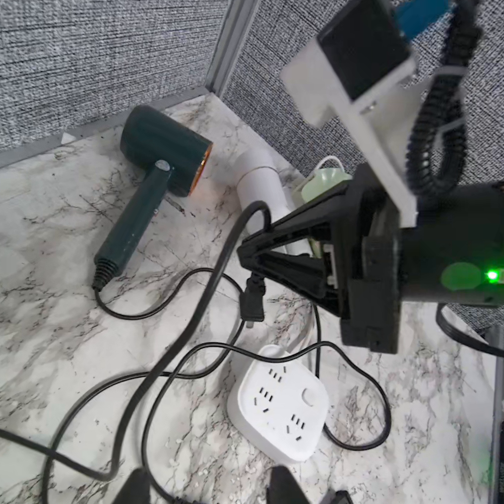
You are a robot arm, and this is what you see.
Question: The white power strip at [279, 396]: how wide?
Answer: Approximately 9.7 centimetres

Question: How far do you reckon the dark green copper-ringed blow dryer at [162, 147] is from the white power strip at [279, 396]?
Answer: Approximately 31.3 centimetres

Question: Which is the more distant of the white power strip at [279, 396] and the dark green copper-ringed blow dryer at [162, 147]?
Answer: The dark green copper-ringed blow dryer

